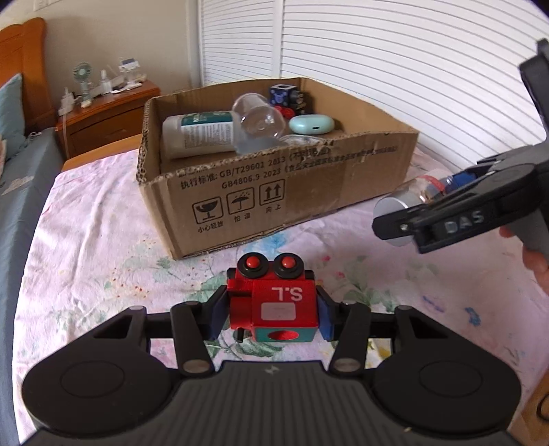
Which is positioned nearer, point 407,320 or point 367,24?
point 407,320

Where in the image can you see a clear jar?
[259,118]

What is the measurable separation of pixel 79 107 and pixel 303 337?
4.176 ft

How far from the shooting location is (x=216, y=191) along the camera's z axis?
165mm

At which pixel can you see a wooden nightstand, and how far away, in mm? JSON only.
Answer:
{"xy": [109, 116], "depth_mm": 814}

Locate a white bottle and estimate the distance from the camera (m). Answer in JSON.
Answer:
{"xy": [195, 135], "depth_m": 0.246}

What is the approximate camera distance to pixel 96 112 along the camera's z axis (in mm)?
763

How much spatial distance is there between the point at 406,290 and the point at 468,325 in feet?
0.220

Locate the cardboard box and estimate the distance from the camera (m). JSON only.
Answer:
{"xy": [274, 192], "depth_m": 0.188}

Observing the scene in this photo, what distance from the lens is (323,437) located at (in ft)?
0.121

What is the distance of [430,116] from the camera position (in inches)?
16.17

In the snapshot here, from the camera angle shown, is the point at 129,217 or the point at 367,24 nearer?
the point at 129,217

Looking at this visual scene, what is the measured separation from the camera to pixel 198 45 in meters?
1.128

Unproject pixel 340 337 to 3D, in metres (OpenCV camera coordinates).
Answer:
(0.022, 0.034, 0.075)

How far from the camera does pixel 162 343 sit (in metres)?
0.149

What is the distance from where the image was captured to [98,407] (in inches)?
1.45

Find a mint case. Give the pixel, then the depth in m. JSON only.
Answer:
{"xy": [311, 124], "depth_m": 0.306}

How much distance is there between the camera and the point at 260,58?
78.6cm

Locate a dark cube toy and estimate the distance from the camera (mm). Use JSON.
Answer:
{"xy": [287, 98], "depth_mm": 348}

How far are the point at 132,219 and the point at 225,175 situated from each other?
135 millimetres

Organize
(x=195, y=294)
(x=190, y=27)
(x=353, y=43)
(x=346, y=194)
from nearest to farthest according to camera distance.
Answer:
(x=195, y=294) < (x=346, y=194) < (x=353, y=43) < (x=190, y=27)

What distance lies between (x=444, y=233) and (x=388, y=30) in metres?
0.531

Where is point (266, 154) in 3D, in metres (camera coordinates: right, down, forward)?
(-0.003, -0.050, 0.162)
